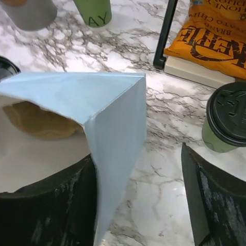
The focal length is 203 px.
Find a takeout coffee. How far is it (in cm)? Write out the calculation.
Pixel: (239, 116)
Opposite edges: (228, 83), (243, 146)
Size in the image = √((243 - 228)² + (146 - 83)²) = 65 px
Real size ≈ 8.6 cm
Depth = focal length · real size / size in the image = 203 · 8.6 / 65 = 26.9 cm
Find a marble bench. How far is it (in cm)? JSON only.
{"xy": [156, 180], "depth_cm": 34.8}
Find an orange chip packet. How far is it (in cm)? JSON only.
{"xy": [218, 36], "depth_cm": 38.0}
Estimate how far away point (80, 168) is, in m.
0.101
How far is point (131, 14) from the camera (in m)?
0.491
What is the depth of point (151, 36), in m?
0.463
